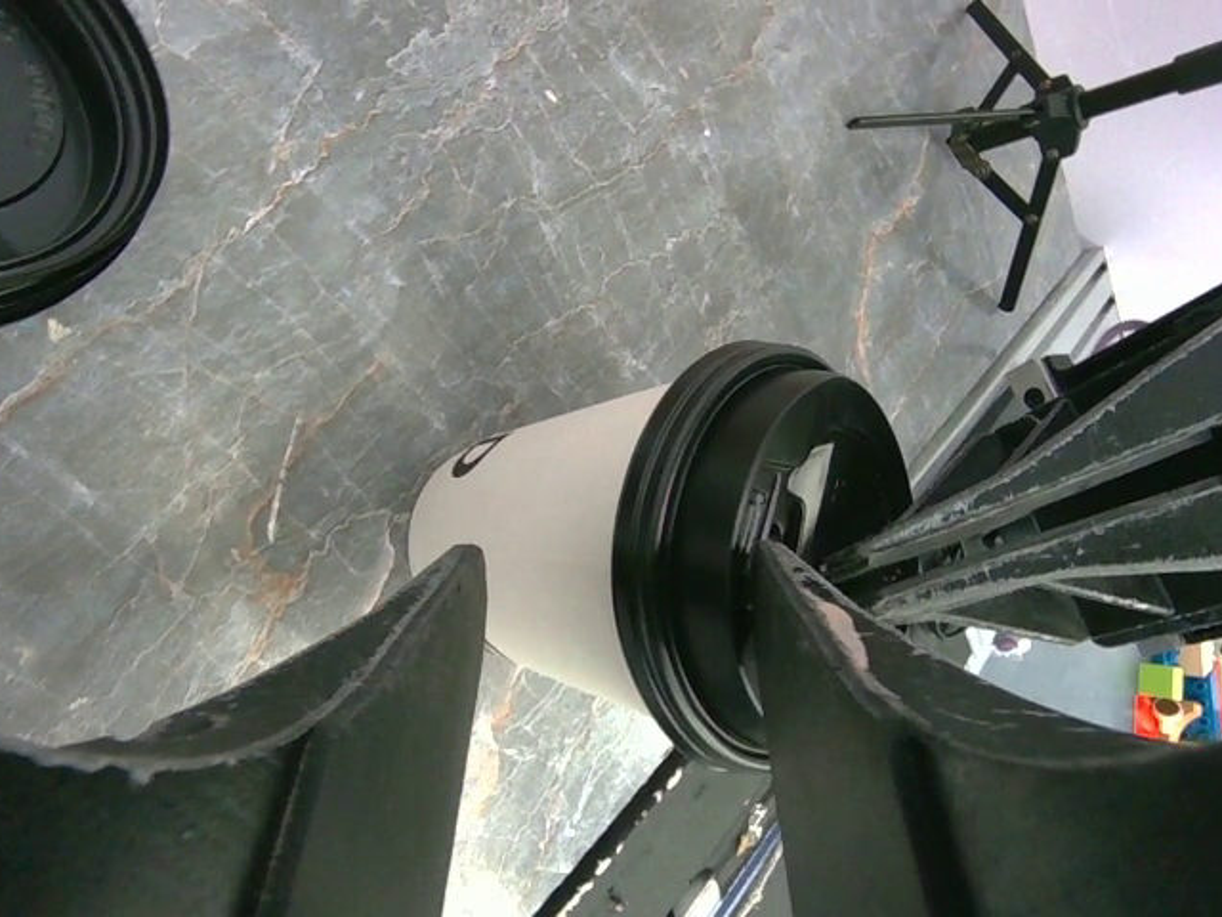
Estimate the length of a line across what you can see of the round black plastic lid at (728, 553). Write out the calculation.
Real span ≈ 7.3 cm
Endpoints: (647, 704), (829, 370)
Span in the image = √((829 − 647)² + (704 − 370)²) = 380 px
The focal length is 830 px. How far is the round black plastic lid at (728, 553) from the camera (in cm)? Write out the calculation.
Depth = focal length × real span / span in the image = 830 × 7.3 / 380 = 15.9 cm
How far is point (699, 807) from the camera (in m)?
0.315
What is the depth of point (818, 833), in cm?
10.1
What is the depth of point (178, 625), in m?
0.195
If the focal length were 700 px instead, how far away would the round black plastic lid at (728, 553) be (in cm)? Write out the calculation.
Depth = focal length × real span / span in the image = 700 × 7.3 / 380 = 13.4 cm
